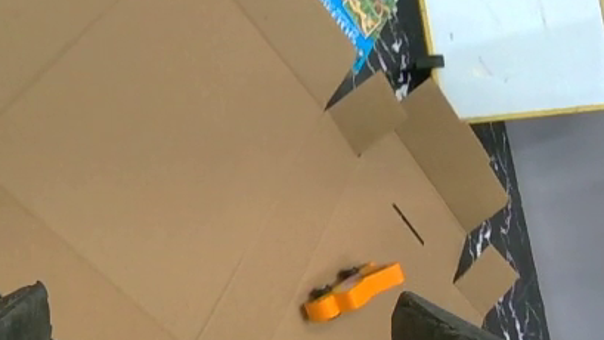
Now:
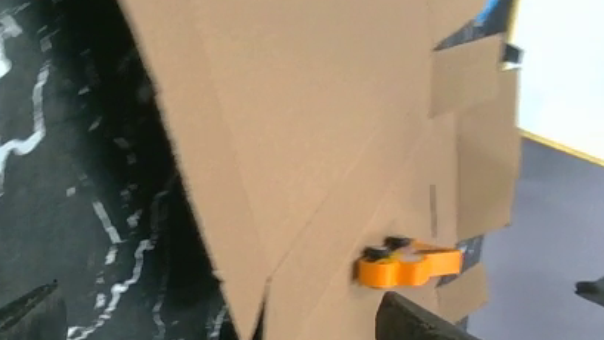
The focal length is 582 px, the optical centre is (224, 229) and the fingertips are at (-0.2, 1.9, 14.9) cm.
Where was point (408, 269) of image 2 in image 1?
[343, 298]
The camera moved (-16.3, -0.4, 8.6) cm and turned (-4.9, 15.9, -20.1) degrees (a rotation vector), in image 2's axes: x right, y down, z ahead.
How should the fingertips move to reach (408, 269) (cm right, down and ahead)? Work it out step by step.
In image 1: (343, 298)
Lens distortion: small
With the camera's turn undone = (343, 298) rotated by (4.9, -15.9, 20.1) degrees = (161, 256)
Shift in x = 161 - 408 = -247 px
Pixels from centre = 161 - 224 = -63 px
Depth = (focal length × move right - pixels from centre × move ahead) / shift = (582 × (-16.3) - (-63) × 8.6) / (-247) = (-9486.6 - (-541.8)) / (-247) = -8944.8 / (-247) = 36.2 cm
Right of the camera = (x - centre x) × depth / focal length = (408 - 224) × 36.2 / 582 = 11.4 cm
Down from the camera = (y - centre y) × depth / focal length = (269 - 229) × 36.2 / 582 = 2.5 cm
Offset = (right, down, depth) - fingertips = (11.4, 2.5, 36.2) - (-0.2, 1.9, 14.9) = (11.6, 0.6, 21.3) cm
Would closing now pinch that exact spot? no
